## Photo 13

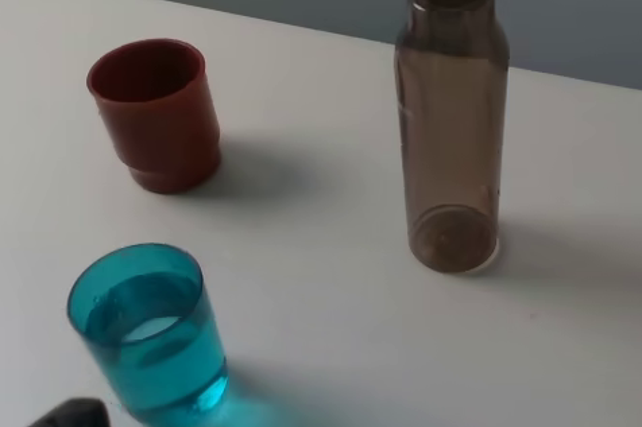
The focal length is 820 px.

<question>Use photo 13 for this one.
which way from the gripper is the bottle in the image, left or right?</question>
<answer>right</answer>
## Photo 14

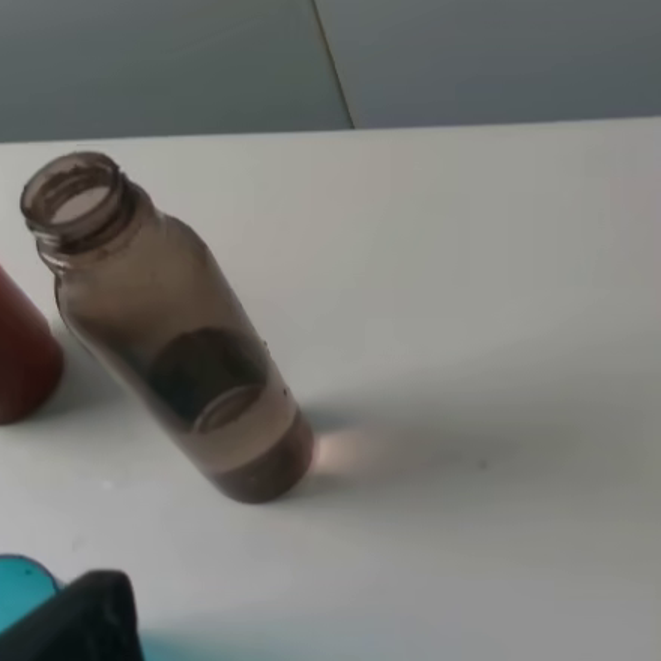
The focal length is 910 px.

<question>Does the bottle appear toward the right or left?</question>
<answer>left</answer>
